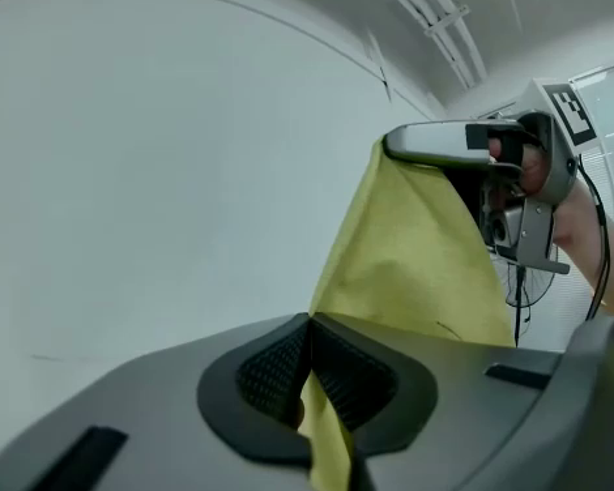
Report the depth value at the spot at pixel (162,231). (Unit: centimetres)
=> approximately 31.9 cm
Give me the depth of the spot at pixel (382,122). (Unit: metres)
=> approximately 0.758 m
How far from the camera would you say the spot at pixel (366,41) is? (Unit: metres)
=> approximately 0.849 m
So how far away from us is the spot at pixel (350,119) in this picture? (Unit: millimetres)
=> approximately 632 mm
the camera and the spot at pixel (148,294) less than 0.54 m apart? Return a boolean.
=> true
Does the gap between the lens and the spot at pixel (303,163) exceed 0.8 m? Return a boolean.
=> false
